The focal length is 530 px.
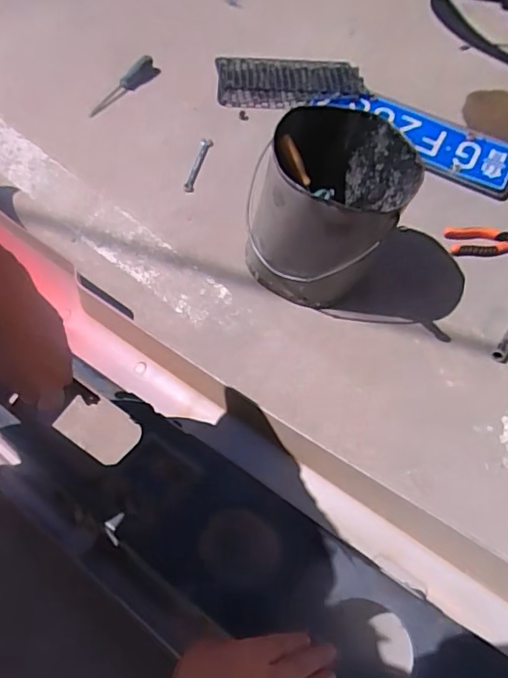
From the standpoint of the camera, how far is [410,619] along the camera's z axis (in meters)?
0.489

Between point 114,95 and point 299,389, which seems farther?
point 114,95

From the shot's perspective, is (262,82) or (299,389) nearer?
(299,389)

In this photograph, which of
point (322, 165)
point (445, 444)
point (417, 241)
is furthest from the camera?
point (417, 241)

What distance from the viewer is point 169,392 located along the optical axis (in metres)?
0.714

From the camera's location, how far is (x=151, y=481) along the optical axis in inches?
22.07

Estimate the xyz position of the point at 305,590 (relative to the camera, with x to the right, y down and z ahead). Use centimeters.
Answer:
(4.8, 24.2, 50.0)

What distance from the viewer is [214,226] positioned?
1.013 m

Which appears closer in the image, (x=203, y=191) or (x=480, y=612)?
(x=480, y=612)

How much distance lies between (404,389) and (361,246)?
237mm

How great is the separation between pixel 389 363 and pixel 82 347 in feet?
1.609

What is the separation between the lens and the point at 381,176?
914 millimetres

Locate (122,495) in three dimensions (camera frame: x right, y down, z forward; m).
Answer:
(-0.143, 0.169, 0.548)

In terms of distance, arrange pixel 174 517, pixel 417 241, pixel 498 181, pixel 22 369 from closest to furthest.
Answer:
pixel 22 369 < pixel 174 517 < pixel 417 241 < pixel 498 181

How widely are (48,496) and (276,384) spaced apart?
39.1cm

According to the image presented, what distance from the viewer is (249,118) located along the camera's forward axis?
1200 millimetres

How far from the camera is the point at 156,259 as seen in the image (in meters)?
0.933

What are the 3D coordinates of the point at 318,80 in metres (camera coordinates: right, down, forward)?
(0.130, -0.555, 1.244)

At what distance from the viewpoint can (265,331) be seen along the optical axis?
0.901m

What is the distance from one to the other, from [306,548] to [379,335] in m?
0.486

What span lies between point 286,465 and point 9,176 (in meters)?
0.764

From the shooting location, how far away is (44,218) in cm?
95.7

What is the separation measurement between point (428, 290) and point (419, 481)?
0.355 meters
